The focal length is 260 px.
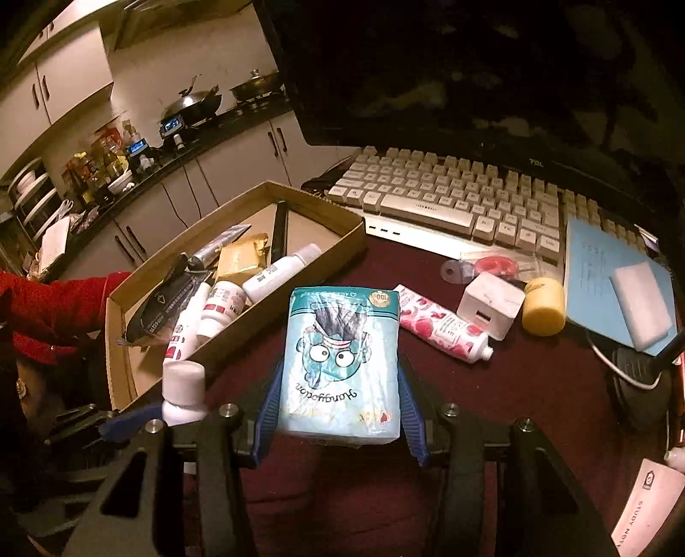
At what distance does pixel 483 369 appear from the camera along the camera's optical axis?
169 millimetres

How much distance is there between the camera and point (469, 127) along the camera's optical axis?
0.25 meters

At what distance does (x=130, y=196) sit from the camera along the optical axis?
2.121ft

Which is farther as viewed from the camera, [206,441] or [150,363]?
[150,363]

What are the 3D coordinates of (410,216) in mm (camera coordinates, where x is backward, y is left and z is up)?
(-270, -76, 79)

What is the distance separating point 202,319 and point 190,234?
178 mm

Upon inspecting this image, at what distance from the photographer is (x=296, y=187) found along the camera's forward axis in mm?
1260

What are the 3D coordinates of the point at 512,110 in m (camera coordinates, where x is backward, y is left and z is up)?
(-0.195, -0.193, 0.201)

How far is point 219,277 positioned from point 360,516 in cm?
23.3

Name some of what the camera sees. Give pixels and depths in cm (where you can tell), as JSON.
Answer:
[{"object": "yellow cap", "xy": [544, 306], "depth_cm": 15.3}, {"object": "white charger", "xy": [490, 304], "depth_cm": 16.1}, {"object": "pink tube", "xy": [445, 328], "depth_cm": 18.1}, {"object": "keyboard", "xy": [450, 193], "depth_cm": 27.2}, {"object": "clear pack", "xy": [492, 266]}, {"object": "blue notebook", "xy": [600, 266]}]

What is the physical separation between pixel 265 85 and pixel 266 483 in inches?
59.01

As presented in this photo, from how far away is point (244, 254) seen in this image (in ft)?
0.85

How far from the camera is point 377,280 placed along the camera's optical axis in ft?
0.80

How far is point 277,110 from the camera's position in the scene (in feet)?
3.19

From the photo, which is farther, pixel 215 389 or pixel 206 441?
pixel 215 389

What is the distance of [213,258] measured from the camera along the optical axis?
29.5 cm

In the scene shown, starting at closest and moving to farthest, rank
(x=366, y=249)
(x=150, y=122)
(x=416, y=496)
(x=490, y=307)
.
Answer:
1. (x=416, y=496)
2. (x=490, y=307)
3. (x=366, y=249)
4. (x=150, y=122)

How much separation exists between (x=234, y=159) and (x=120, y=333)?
0.92 metres
